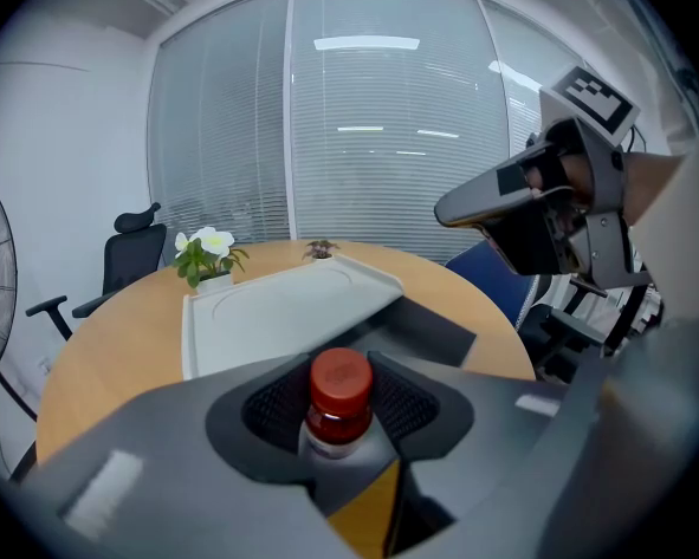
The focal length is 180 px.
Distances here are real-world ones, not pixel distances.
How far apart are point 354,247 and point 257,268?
37.1 cm

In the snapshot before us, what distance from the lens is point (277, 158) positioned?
2.303 ft

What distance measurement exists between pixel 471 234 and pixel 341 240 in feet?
2.239

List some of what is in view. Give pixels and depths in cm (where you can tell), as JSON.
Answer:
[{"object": "black office chair", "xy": [133, 253]}, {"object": "bottle", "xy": [341, 400], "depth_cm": 7.7}, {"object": "open grey box", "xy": [438, 333]}]

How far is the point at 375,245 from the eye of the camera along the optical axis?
72.8cm

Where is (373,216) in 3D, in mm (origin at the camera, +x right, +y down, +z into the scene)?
(114, -297, 813)

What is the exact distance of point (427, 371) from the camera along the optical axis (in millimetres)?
74

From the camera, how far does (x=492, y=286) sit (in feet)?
1.804

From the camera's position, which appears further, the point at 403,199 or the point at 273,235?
the point at 273,235

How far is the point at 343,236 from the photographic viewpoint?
86.1cm

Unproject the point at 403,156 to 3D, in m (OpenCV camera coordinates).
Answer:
(0.252, -0.552, 0.687)

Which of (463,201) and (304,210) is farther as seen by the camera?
(304,210)

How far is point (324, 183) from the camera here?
2.474 ft

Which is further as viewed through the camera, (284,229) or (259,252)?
(284,229)

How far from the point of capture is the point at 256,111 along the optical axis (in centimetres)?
59.0

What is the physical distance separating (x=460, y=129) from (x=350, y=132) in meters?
0.529

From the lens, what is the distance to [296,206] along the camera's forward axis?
0.792 meters

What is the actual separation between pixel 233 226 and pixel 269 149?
17.83 inches
